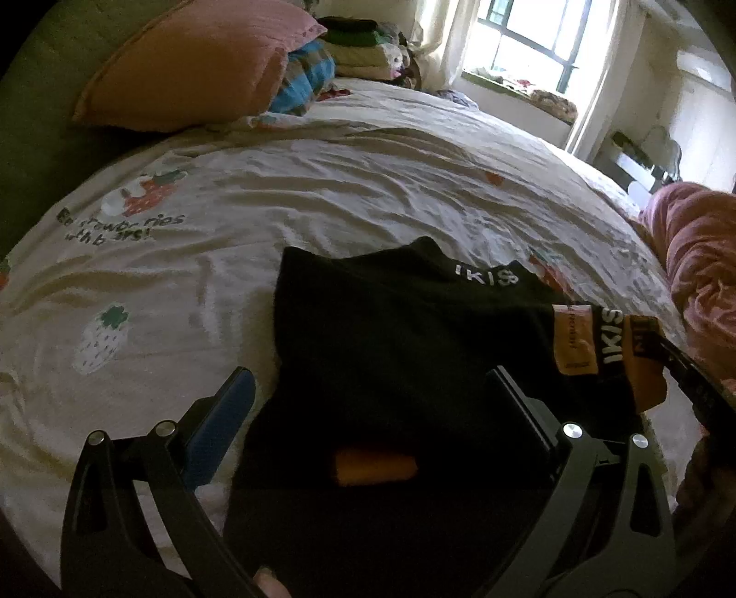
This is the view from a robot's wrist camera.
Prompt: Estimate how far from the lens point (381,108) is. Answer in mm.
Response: 782 mm

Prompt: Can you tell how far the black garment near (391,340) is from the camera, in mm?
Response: 206 mm

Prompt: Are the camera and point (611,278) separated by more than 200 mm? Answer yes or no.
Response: yes

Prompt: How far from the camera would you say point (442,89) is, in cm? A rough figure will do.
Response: 181 cm

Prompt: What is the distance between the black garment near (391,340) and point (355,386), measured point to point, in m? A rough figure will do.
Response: 0.05 m

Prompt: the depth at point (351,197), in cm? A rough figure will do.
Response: 35 cm

